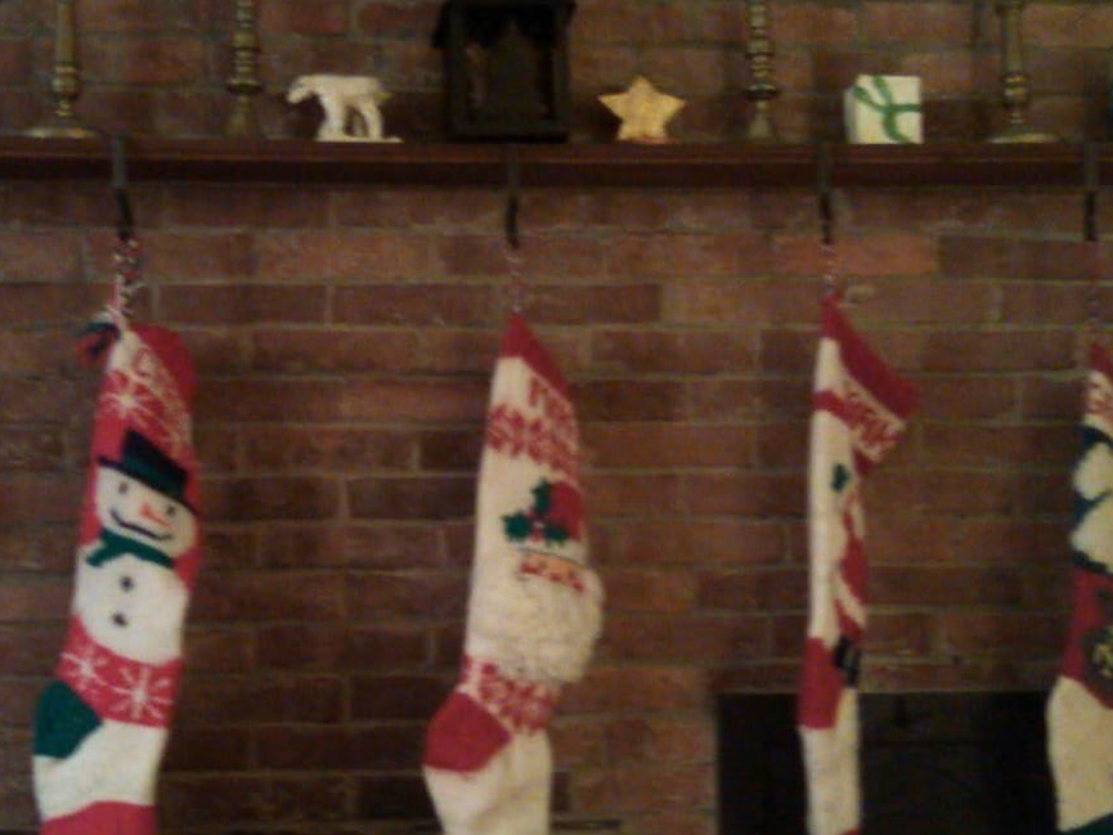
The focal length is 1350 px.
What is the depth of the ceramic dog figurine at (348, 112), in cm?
164.2
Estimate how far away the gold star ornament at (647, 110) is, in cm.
169.2
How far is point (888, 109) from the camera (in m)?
1.690
